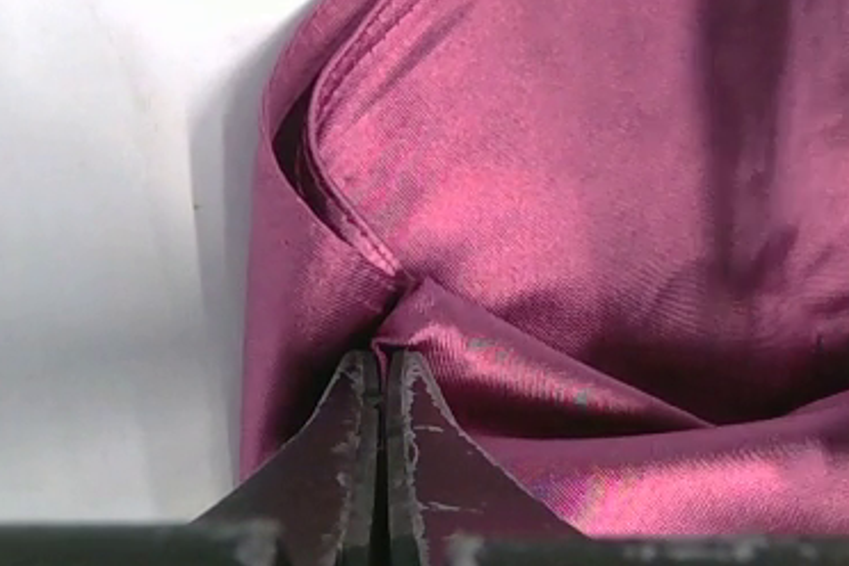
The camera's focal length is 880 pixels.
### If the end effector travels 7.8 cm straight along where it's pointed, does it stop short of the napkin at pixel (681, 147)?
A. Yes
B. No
B

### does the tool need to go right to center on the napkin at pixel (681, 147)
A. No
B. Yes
B

